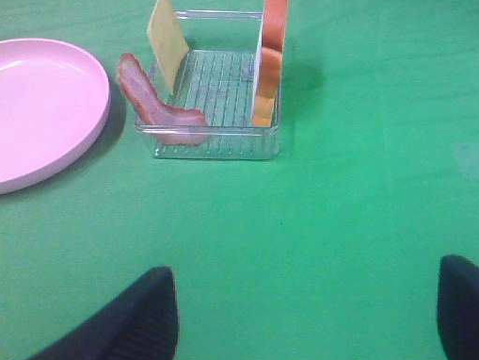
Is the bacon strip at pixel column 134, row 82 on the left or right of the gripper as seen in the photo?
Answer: Compared with the jaws, the bacon strip at pixel column 134, row 82 is off to the left.
